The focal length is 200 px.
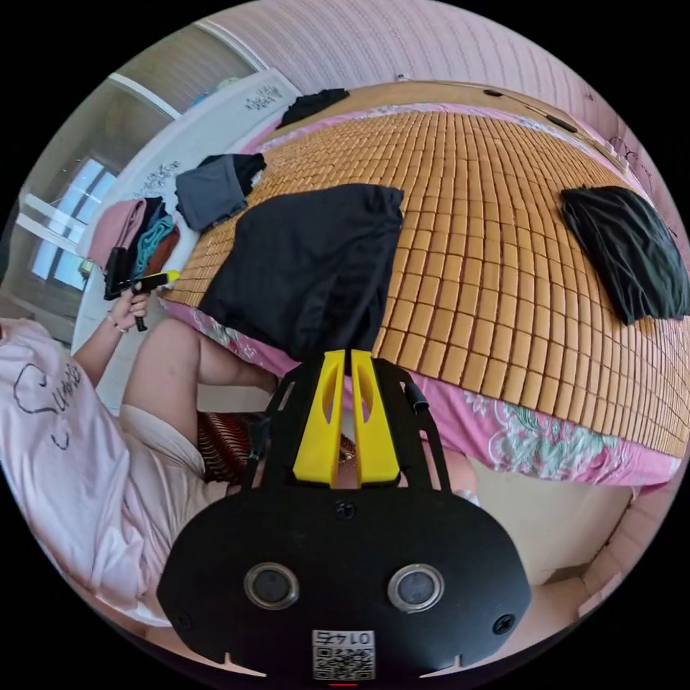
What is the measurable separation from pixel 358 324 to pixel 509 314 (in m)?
0.163

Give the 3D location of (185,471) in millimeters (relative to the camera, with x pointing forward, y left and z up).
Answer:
(221, 249, -188)

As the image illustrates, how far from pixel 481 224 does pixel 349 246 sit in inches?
7.02

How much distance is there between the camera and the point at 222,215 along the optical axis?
1.430ft

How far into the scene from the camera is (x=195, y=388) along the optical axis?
37.8 centimetres

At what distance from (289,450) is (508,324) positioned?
0.719 feet

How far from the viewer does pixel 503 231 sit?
0.585 feet

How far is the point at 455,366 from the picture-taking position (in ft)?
0.581

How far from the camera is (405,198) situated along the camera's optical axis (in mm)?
246

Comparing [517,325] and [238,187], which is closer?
[517,325]

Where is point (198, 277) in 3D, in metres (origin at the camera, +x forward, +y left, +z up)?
(0.429, 0.388, 0.196)

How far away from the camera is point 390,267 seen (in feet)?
0.741

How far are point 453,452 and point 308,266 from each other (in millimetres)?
303

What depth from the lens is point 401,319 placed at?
0.686 feet

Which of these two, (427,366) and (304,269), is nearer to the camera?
(427,366)

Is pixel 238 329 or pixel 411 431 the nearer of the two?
pixel 411 431

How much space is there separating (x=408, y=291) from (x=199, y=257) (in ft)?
1.966

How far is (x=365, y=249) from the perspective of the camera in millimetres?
235

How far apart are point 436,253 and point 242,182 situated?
57.5 centimetres

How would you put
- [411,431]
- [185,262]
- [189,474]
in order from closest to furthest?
[411,431] → [189,474] → [185,262]

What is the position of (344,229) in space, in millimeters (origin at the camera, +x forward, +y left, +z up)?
(255, 1, 172)

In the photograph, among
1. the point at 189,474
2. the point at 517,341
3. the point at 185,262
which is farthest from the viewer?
the point at 185,262

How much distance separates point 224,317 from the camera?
0.335 metres
